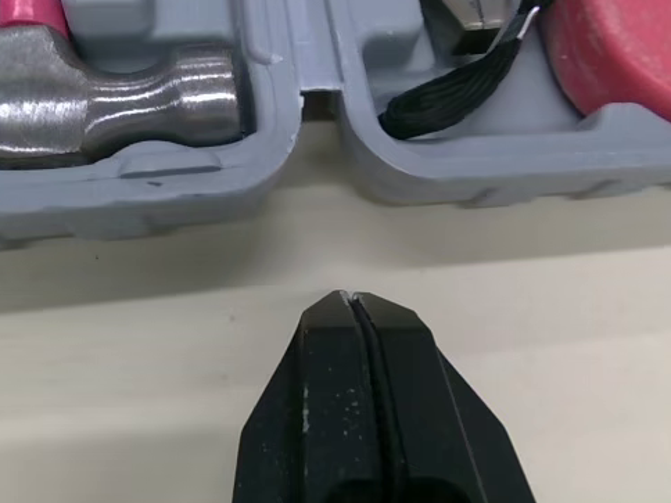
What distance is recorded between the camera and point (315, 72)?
9.8 cm

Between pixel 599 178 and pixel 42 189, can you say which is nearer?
pixel 42 189

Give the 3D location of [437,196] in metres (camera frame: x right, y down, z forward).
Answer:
(0.019, -0.010, 0.102)

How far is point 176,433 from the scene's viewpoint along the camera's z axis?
0.306ft

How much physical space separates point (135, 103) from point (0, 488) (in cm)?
6.8

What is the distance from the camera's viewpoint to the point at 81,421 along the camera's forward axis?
9.2 cm

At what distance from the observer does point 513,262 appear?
0.113m

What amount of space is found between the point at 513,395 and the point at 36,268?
9.3 centimetres

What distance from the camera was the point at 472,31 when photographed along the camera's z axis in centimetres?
11.1

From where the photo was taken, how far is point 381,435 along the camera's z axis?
0.202 feet

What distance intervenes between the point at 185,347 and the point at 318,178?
42mm

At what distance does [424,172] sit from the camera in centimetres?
9.3

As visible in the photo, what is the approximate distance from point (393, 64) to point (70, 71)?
61mm

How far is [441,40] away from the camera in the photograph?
116 mm

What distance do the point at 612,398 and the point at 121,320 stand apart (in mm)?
96

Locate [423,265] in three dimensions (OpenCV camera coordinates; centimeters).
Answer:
(1.7, 0.3, 10.9)

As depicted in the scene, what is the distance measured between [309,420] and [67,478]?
0.179 feet

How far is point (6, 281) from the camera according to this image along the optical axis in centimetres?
9.5

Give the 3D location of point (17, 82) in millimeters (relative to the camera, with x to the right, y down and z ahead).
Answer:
(-53, -28, 88)

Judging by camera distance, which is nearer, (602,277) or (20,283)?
(20,283)

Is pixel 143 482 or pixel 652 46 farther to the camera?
pixel 652 46
